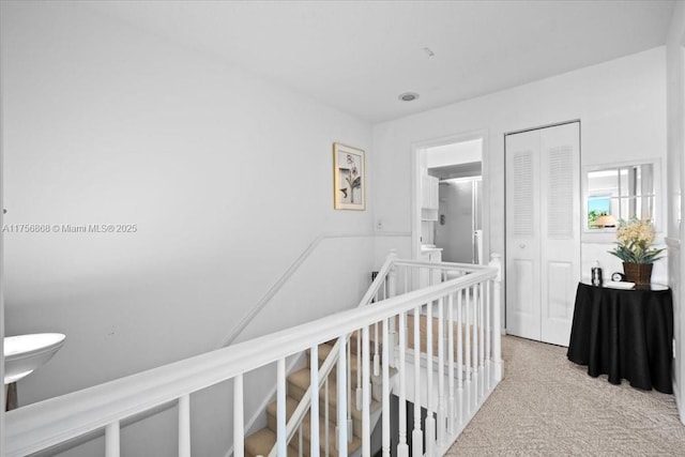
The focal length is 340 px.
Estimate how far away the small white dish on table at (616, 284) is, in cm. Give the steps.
Endpoints: (603, 283), (634, 286)
Physical span ~ 22.2 cm
Span in pixels = sqrt((634 - 603)**2 + (286 - 283)**2) = 31 px
Distance from the camera = focal length * physical span / span in pixels = 340 * 22.2 / 31 = 243.5 cm
